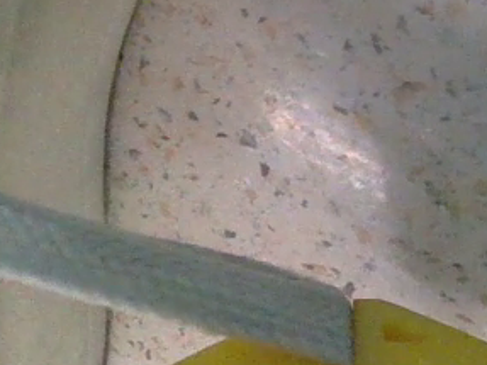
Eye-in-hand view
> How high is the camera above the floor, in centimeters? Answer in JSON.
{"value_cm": 8.5}
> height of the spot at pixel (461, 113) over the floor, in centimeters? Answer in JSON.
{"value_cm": 0.0}
